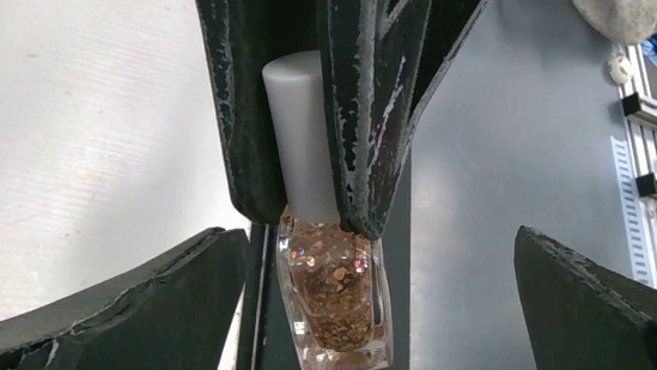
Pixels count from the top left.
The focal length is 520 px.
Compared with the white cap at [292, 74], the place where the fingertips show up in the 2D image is lower.
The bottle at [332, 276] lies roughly 4 cm from the fingertips.
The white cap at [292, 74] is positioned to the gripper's left.
